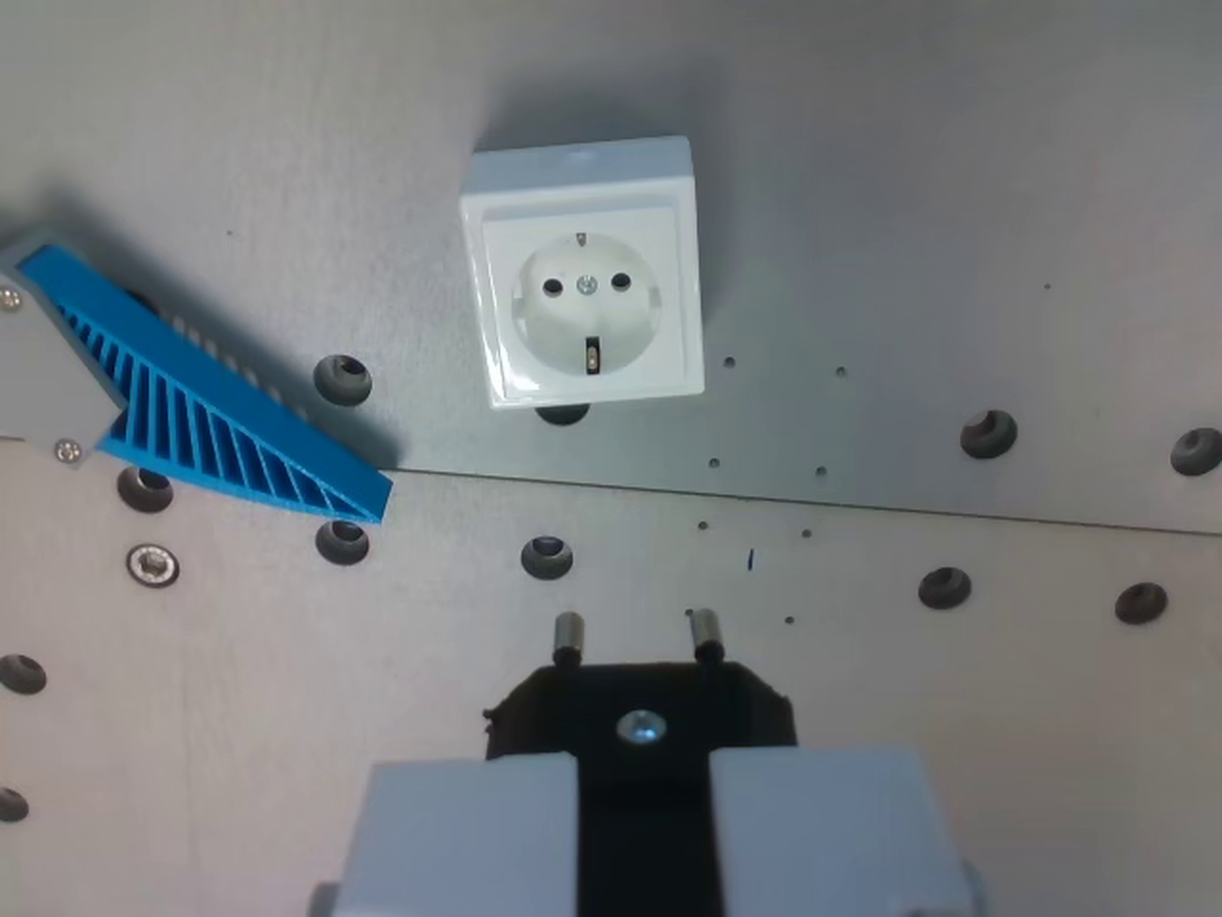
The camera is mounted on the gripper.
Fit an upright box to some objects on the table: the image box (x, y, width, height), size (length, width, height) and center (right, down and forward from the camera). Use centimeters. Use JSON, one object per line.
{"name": "white power socket", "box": [462, 138, 243, 269], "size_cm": [6.1, 5.8, 5.2], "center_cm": [-0.6, -5.3, 31.9]}

